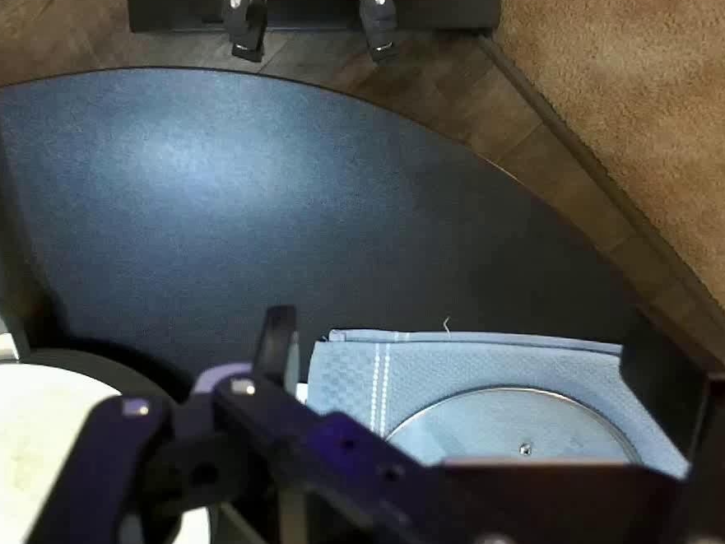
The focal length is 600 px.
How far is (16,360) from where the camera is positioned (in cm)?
45.4

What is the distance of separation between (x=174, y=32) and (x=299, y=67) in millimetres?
267

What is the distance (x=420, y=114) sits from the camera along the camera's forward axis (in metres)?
1.329

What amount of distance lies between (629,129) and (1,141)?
1.154 meters

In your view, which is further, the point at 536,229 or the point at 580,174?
the point at 580,174

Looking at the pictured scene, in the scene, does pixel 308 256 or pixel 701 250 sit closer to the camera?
pixel 308 256

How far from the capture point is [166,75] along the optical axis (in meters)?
0.466

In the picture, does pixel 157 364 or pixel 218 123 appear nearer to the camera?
pixel 218 123

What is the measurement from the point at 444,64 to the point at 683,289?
718 mm

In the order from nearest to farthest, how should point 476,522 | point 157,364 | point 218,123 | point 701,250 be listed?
point 476,522 → point 218,123 → point 157,364 → point 701,250

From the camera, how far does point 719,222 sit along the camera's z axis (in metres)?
1.284

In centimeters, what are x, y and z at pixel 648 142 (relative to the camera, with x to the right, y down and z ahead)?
(58.5, -26.5, 125.4)

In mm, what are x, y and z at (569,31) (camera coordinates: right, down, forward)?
(411, -477, 1210)

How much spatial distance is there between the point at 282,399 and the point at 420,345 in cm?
40.5

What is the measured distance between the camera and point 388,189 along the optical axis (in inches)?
19.07

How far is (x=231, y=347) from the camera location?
511mm

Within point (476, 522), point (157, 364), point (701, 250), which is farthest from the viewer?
point (701, 250)

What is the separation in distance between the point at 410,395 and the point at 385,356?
0.134 ft

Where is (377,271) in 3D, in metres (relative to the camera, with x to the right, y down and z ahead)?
(0.012, -0.001, 0.498)

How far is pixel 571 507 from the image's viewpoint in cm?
8.8

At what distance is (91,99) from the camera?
0.468 meters

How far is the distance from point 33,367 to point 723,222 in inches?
51.84

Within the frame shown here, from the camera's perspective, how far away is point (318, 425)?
9.6cm
